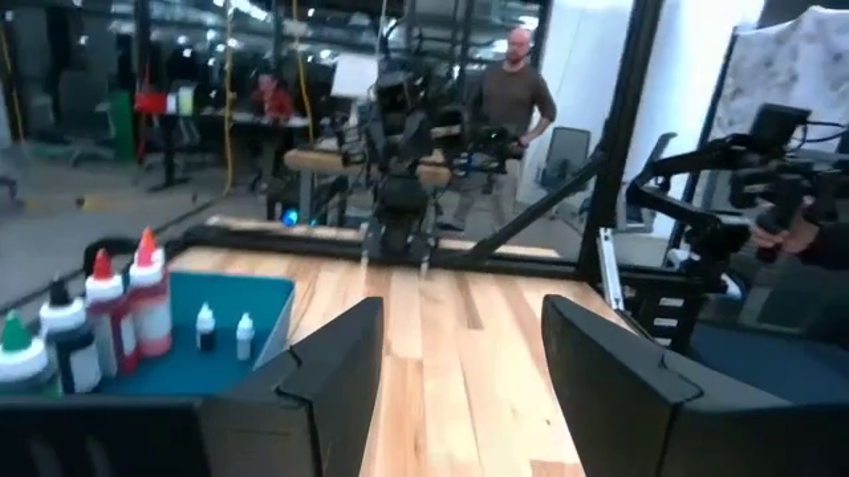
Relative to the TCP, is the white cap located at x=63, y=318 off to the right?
Nope.
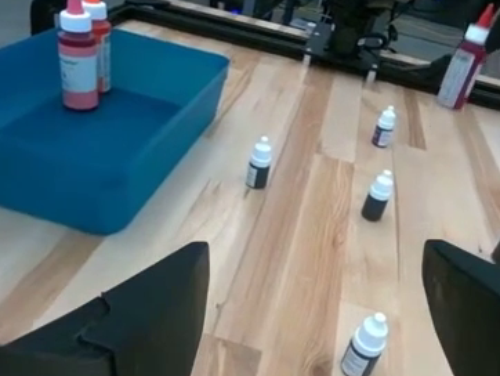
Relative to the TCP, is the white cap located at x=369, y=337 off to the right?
Yep.
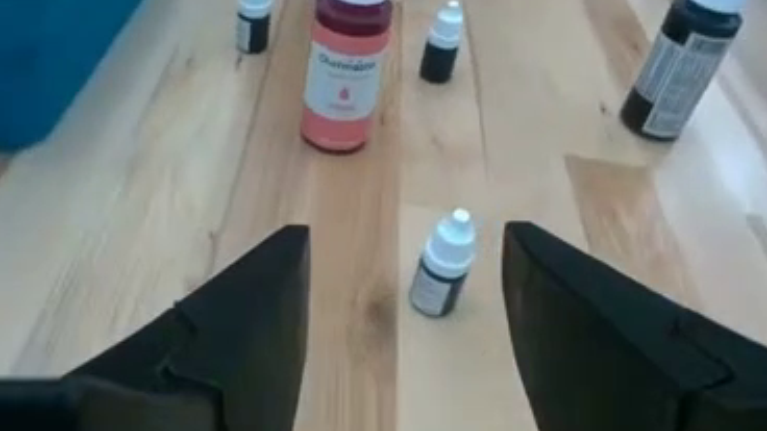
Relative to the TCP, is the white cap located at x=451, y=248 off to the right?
Yep.
